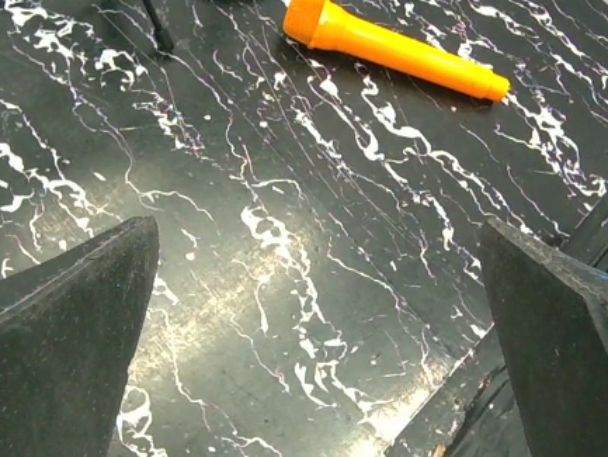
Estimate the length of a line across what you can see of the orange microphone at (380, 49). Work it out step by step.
True span ≈ 23.1 cm
Endpoints: (289, 10), (499, 100)
Span in pixels = √((499 - 289)² + (100 - 10)²) = 228 px
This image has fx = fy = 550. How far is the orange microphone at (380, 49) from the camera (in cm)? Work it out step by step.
Distance = focal length × true span / span in pixels = 550 × 23.1 / 228 = 55.7 cm
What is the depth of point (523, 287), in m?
0.12
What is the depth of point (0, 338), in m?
0.08
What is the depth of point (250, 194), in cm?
45.3
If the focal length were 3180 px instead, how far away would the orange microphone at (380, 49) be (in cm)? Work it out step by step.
Distance = focal length × true span / span in pixels = 3180 × 23.1 / 228 = 322.2 cm
